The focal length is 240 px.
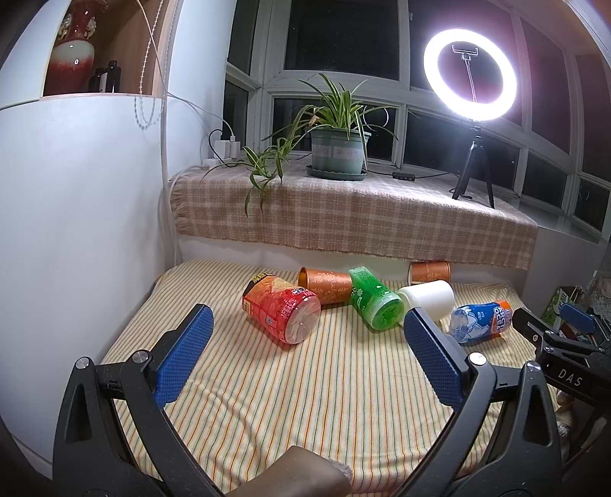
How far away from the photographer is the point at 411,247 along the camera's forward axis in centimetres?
46.3

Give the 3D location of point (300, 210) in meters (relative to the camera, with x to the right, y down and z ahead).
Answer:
(-0.011, -0.062, 0.459)

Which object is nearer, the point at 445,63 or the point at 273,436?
the point at 273,436

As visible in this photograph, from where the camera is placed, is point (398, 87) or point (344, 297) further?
point (398, 87)

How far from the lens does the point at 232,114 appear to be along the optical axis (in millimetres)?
924

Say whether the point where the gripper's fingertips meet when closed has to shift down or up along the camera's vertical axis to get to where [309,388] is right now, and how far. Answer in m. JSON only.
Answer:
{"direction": "down", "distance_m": 0.153}

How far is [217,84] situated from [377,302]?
743 mm

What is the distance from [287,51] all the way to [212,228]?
1.058 m

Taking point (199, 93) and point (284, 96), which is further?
point (284, 96)

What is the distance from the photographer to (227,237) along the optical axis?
19.77 inches

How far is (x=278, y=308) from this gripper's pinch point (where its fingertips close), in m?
0.185

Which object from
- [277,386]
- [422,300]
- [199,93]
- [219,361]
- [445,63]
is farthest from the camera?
[199,93]

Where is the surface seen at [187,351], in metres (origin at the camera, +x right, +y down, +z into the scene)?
(-0.048, 0.044, 0.079)

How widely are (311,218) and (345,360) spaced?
0.272m

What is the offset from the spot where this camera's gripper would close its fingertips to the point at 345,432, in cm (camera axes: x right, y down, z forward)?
(4.5, 18.3, 7.0)

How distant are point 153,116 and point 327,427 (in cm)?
62.0

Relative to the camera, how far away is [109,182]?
303 mm

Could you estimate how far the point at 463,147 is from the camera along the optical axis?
102.6 centimetres

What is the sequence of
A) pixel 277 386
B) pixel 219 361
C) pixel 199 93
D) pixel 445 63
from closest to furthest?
1. pixel 277 386
2. pixel 219 361
3. pixel 445 63
4. pixel 199 93

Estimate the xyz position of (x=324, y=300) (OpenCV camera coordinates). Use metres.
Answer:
(0.032, 0.099, 0.393)

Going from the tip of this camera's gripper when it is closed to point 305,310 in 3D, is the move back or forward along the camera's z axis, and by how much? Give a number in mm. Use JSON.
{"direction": "forward", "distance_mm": 187}

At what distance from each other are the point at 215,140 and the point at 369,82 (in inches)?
32.27

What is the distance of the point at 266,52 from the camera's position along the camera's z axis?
2.944 ft

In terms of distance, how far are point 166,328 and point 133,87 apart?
45.4cm

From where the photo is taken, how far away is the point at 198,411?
0.675ft

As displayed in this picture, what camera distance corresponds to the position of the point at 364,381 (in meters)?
0.271

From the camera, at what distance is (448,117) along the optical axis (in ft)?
3.107
